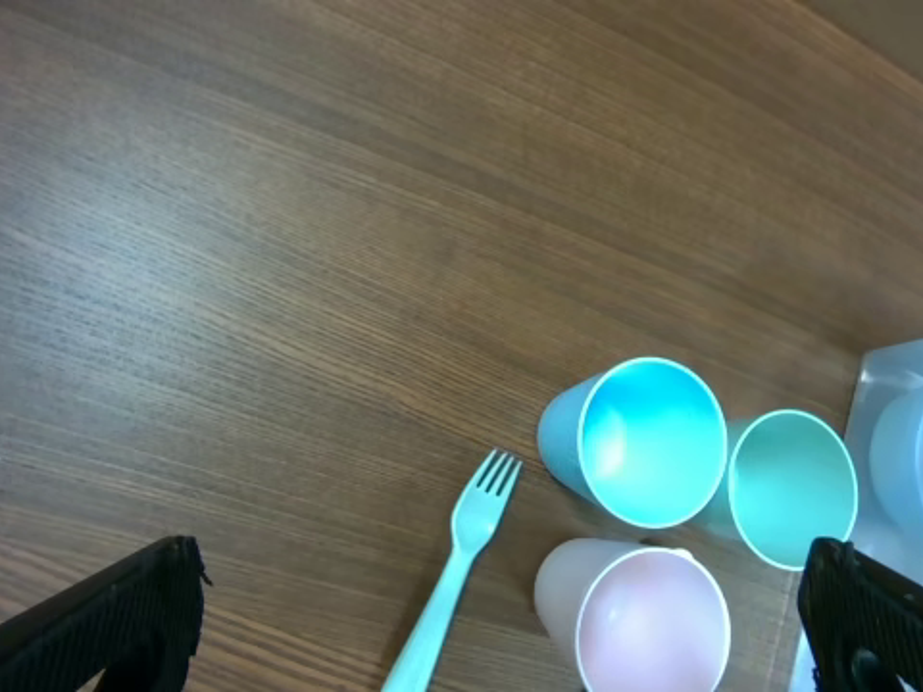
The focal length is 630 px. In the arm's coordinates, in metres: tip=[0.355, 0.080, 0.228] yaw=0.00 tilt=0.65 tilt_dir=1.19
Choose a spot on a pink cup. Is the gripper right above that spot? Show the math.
Pink cup: pixel (633, 616)
Going straight down, the gripper lands at: (377, 473)
Gap right in the image ≈ 0.116 m
Gap up in the image ≈ -0.063 m
Image right, in the arm's axes = (cos(yaw), sin(yaw)) = (cos(0.00), sin(0.00)) = (1.000, 0.000)
Image up, in the arm's axes = (-sin(yaw), cos(yaw)) = (0.000, 1.000)
Move = gap right × image right + gap up × image up = 0.116 × (1.000, 0.000) + (-0.063) × (0.000, 1.000) = (0.116, -0.063) m
Target = tip + move = (0.355, 0.080) + (0.116, -0.063) = (0.471, 0.017) m
Length of the move = √(0.116² + (-0.063)²) = 0.132 m
Lined up (within 0.02 m)? 0.132 ≥ 0.02, so no
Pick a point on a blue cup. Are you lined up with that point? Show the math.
Blue cup: pixel (633, 425)
Going straight down, the gripper lands at: (377, 473)
Gap right in the image ≈ 0.140 m
Gap up in the image ≈ 0.026 m
Image right, in the arm's axes = (cos(yaw), sin(yaw)) = (cos(0.00), sin(0.00)) = (1.000, 0.000)
Image up, in the arm's axes = (-sin(yaw), cos(yaw)) = (0.000, 1.000)
Move = gap right × image right + gap up × image up = 0.140 × (1.000, 0.000) + 0.026 × (0.000, 1.000) = (0.140, 0.026) m
Target = tip + move = (0.355, 0.080) + (0.140, 0.026) = (0.495, 0.106) m
Length of the move = √(0.140² + 0.026²) = 0.142 m
Lined up (within 0.02 m)? 0.142 ≥ 0.02, so no
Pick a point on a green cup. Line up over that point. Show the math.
Green cup: pixel (787, 502)
Going straight down, the gripper lands at: (377, 473)
Gap right in the image ≈ 0.212 m
Gap up in the image ≈ -0.015 m
Image right, in the arm's axes = (cos(yaw), sin(yaw)) = (cos(0.00), sin(0.00)) = (1.000, 0.000)
Image up, in the arm's axes = (-sin(yaw), cos(yaw)) = (0.000, 1.000)
Move = gap right × image right + gap up × image up = 0.212 × (1.000, 0.000) + (-0.015) × (0.000, 1.000) = (0.212, -0.015) m
Target = tip + move = (0.355, 0.080) + (0.212, -0.015) = (0.567, 0.065) m
Length of the move = √(0.212² + (-0.015)²) = 0.213 m
Lined up before the move (within 0.02 m)? 0.213 ≥ 0.02, so no
